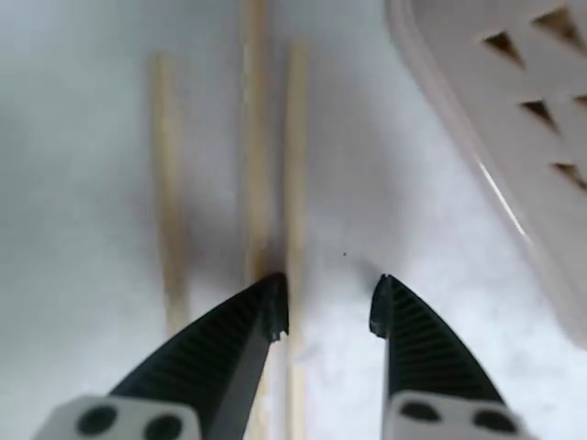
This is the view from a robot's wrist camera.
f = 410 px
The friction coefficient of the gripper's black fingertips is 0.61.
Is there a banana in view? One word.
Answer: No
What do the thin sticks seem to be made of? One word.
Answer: Wood
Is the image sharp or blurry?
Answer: Somewhat blurry
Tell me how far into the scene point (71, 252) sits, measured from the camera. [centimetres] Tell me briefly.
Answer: Somewhere near 11.3 cm.
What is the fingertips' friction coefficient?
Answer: 0.61
